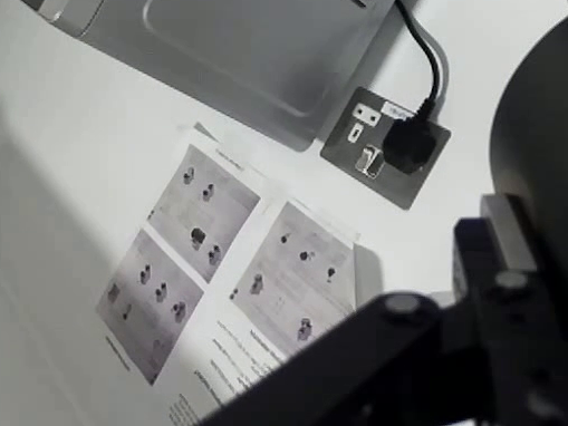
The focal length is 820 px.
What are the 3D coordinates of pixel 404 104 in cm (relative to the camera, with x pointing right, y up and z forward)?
(10.6, 9.5, 69.6)

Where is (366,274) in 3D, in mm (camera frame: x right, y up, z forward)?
(70, -51, 675)

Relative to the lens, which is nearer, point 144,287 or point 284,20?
point 284,20

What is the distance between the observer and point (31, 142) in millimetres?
1109

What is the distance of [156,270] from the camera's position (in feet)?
2.82

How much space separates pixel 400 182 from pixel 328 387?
58.1 centimetres

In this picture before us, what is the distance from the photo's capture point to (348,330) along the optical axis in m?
0.12

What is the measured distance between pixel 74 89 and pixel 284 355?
531 millimetres

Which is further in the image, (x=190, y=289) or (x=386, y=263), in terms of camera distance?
(x=190, y=289)

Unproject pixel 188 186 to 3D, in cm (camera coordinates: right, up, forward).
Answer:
(-9.7, 2.8, 86.2)

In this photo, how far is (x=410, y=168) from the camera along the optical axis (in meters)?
0.67

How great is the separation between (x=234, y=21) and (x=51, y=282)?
1.550 ft

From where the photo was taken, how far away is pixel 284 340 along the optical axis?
28.19 inches

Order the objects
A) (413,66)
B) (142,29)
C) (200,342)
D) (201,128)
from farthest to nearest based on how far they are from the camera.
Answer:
(201,128) → (200,342) → (413,66) → (142,29)

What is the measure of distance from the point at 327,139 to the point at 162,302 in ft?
0.79

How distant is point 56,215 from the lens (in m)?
1.01

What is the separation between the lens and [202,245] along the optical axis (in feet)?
2.69

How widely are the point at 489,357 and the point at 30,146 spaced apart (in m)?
1.07

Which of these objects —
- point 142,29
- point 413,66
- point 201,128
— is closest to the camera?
point 142,29

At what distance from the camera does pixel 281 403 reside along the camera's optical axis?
10.2 centimetres

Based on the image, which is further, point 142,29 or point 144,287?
point 144,287

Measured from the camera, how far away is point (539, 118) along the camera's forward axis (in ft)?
0.51

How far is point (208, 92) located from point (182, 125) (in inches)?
10.18
